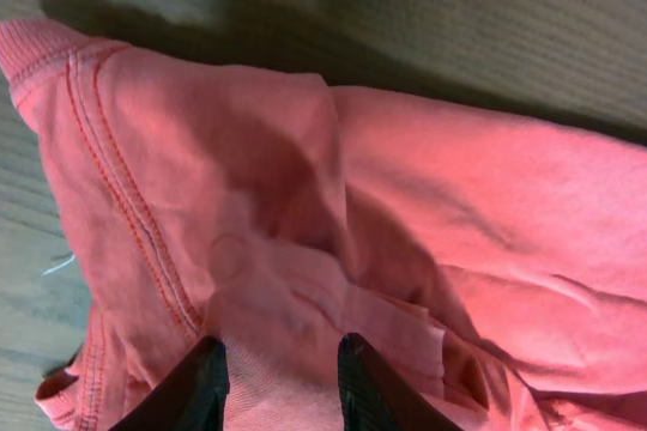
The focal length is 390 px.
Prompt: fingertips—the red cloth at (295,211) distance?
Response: about 0.049 m

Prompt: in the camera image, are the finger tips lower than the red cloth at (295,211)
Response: yes

